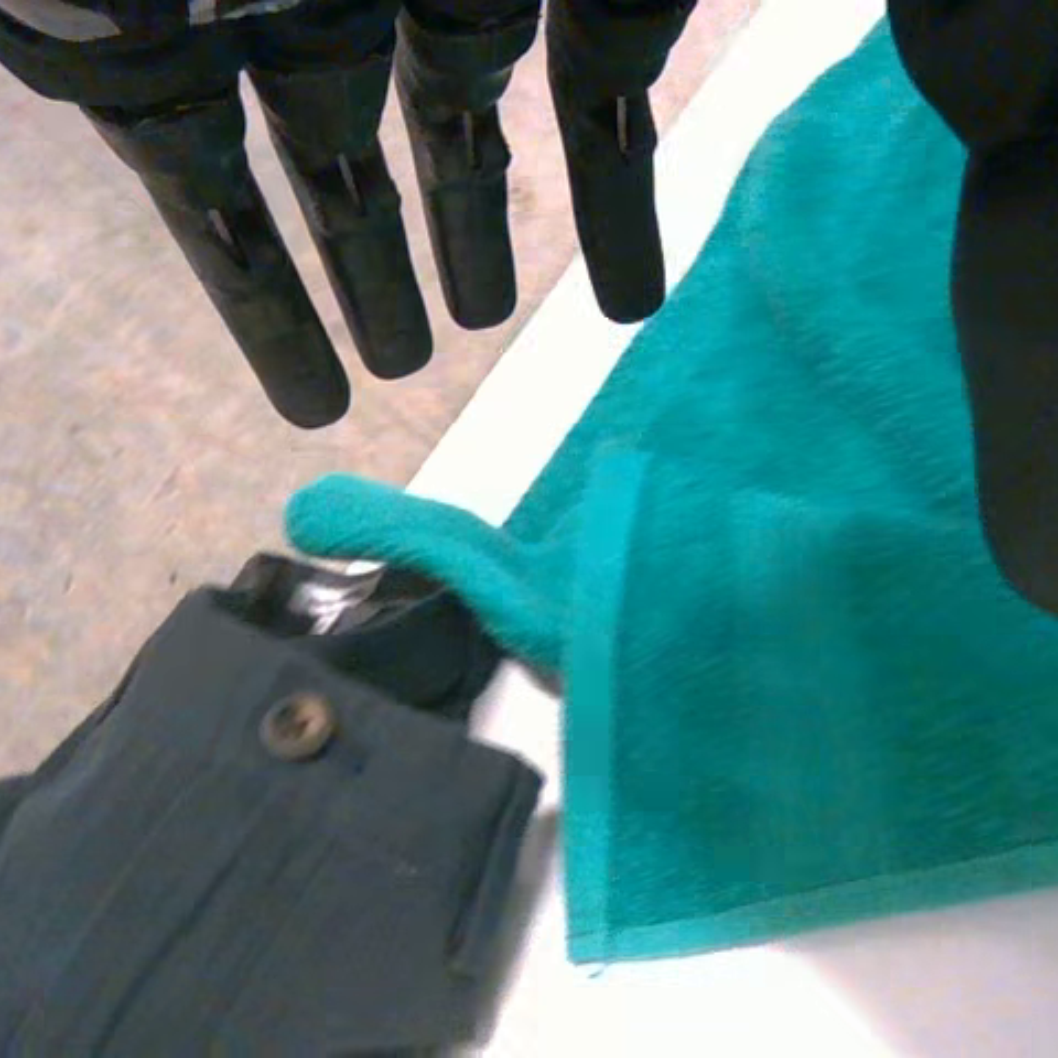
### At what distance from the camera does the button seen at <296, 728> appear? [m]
Roughly 0.230m.

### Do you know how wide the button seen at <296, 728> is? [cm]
Roughly 2.0cm.

